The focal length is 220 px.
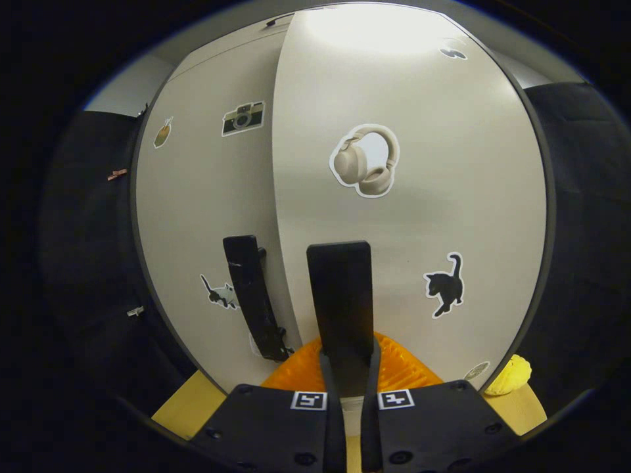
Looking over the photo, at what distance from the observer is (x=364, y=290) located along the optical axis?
95 mm

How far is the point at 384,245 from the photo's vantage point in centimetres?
12.1

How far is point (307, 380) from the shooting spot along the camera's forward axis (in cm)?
7.6

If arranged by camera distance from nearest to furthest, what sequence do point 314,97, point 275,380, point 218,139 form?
point 275,380 → point 314,97 → point 218,139

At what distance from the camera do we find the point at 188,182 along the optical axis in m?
0.191

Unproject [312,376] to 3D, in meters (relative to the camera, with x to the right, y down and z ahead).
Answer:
(-0.005, 0.075, 0.079)

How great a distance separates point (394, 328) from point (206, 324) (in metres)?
0.233

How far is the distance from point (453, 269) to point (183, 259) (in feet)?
0.879

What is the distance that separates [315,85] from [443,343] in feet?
0.806

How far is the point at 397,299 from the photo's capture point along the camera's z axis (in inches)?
5.07

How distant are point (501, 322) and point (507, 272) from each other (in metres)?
0.064

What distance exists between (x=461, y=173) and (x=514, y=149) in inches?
2.53

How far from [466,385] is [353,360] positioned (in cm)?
6.8

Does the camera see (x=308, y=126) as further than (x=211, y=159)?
No

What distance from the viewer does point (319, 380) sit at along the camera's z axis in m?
0.076

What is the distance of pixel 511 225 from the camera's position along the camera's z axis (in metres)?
0.106

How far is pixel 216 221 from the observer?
0.642ft

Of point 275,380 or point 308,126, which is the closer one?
point 275,380

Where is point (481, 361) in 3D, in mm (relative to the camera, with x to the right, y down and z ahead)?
(173, 158, 136)

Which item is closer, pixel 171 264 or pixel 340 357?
pixel 340 357

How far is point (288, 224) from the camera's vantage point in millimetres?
124

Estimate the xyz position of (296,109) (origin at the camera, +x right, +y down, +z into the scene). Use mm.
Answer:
(-16, -89, 109)

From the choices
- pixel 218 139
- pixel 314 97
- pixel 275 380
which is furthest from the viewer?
pixel 218 139
